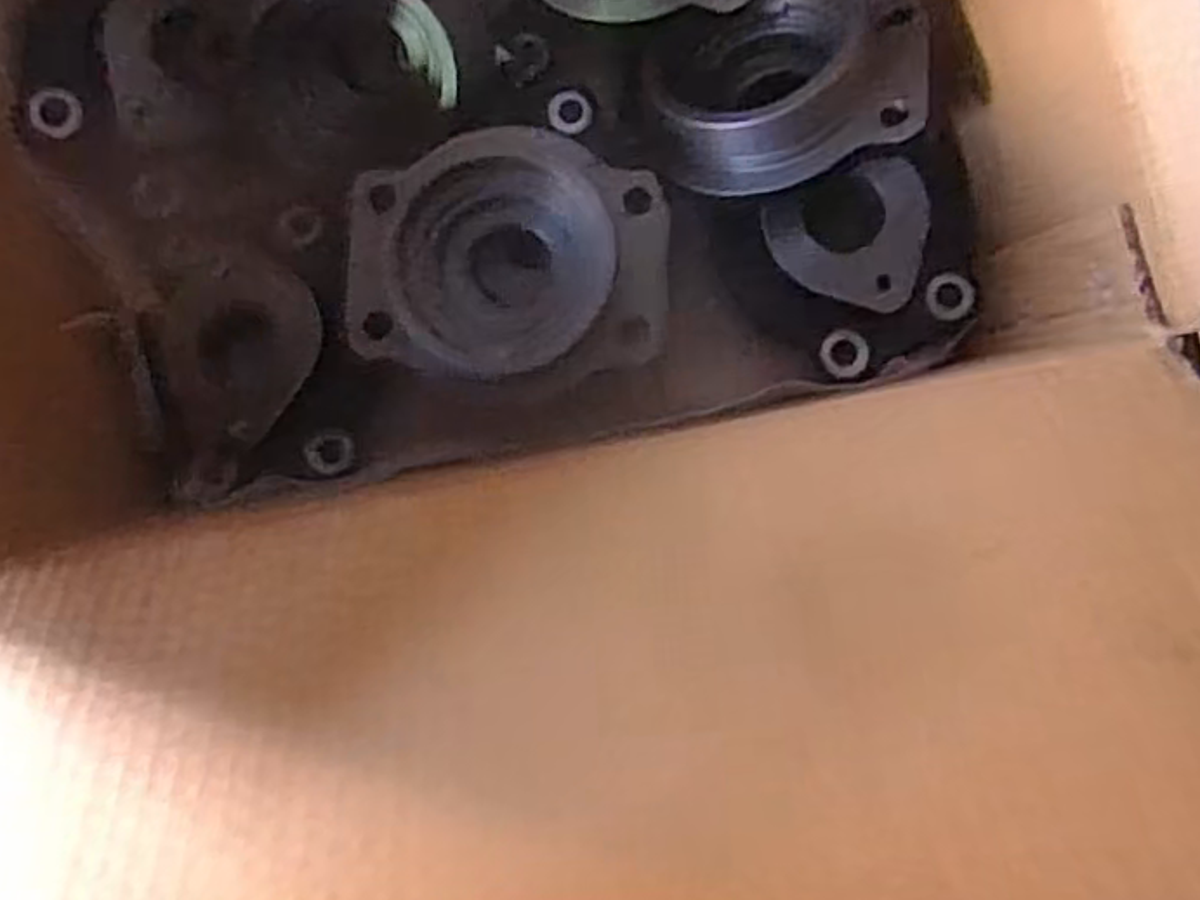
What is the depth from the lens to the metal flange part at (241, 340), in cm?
45.1
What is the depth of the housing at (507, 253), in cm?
42.6
